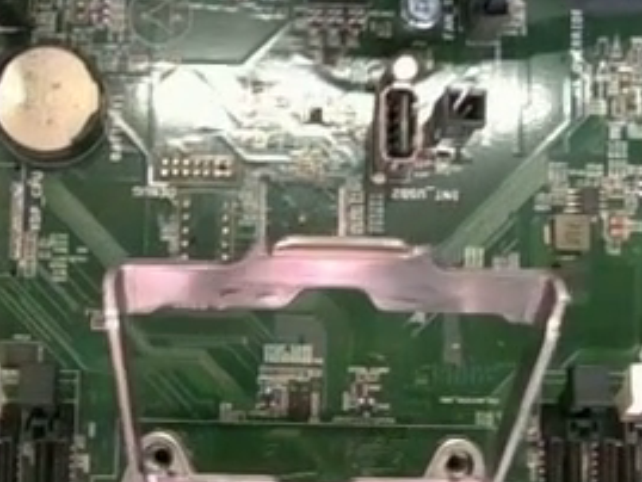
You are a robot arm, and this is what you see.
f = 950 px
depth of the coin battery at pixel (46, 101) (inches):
6.9
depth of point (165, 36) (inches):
7.3
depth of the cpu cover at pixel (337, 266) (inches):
7.1
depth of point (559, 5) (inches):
7.6
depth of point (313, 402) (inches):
6.9
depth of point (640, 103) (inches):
7.5
